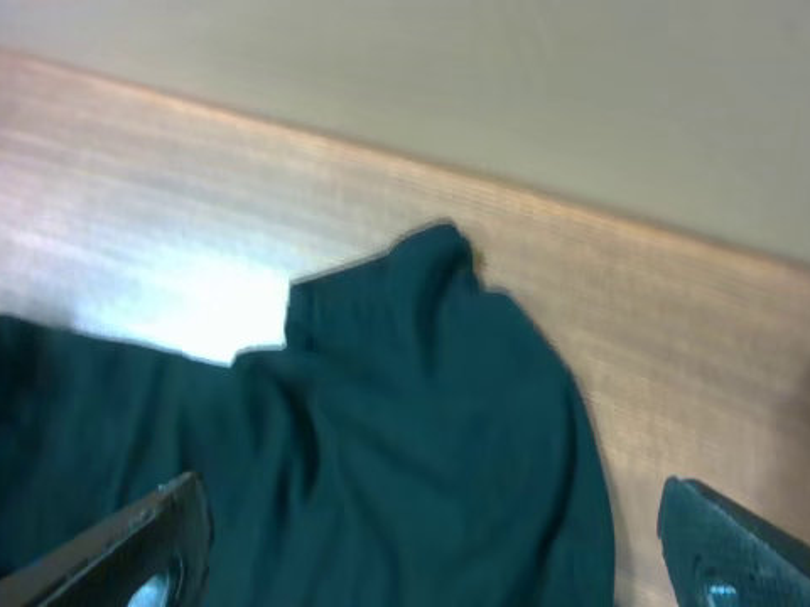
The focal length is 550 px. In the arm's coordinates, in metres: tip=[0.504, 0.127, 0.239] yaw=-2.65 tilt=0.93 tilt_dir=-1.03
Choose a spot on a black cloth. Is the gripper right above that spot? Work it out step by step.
Black cloth: at (387, 444)
Going straight down, the gripper lands at: (478, 567)
Error right in the picture ≈ -0.057 m
Error up in the picture ≈ 0.071 m
Picture right, in the arm's axes = (cos(yaw), sin(yaw)) = (cos(-2.65), sin(-2.65)) = (-0.882, -0.472)
Picture up, in the arm's axes = (-sin(yaw), cos(yaw)) = (0.472, -0.882)
Move = error right * picture right + error up * picture up = -0.057 * (-0.882, -0.472) + 0.071 * (0.472, -0.882) = (0.084, -0.036) m
New position = tip + move = (0.504, 0.127) + (0.084, -0.036) = (0.588, 0.091) m
Distance to move = sqrt(0.084^2 + (-0.036)^2) = 0.091 m
Lined up (within 0.02 m)? 0.091 >= 0.02, so no
